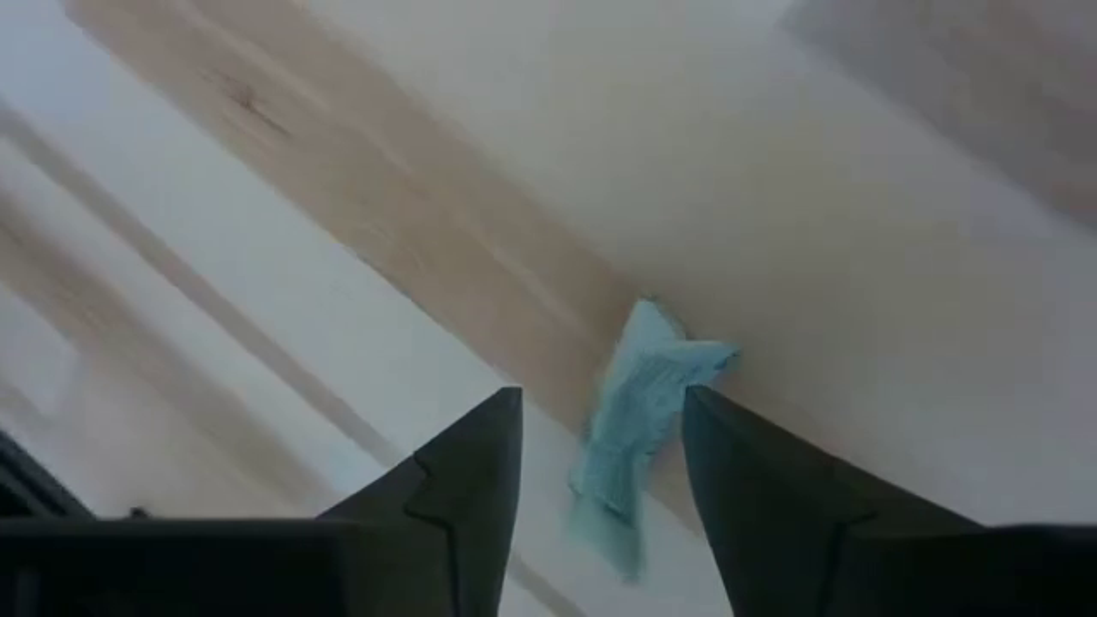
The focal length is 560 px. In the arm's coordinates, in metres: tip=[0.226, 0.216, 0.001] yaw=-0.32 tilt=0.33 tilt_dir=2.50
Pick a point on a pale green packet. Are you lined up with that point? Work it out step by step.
Pale green packet: at (638, 427)
Where the gripper would land: (605, 402)
Error right in the picture ≈ 0.006 m
Error up in the picture ≈ -0.006 m
Picture right, in the arm's axes = (cos(yaw), sin(yaw)) = (cos(-0.32), sin(-0.32)) = (0.949, -0.315)
Picture up, in the arm's axes = (-sin(yaw), cos(yaw)) = (0.315, 0.949)
Move = error right × picture right + error up × picture up = 0.006 × (0.949, -0.315) + (-0.006) × (0.315, 0.949) = (0.004, -0.008) m
Goal = tip + move = (0.226, 0.216) + (0.004, -0.008) = (0.230, 0.208) m
Distance to move = √(0.004² + (-0.008)²) = 0.009 m
Lined up (within 0.02 m)? 0.009 < 0.02, so yes
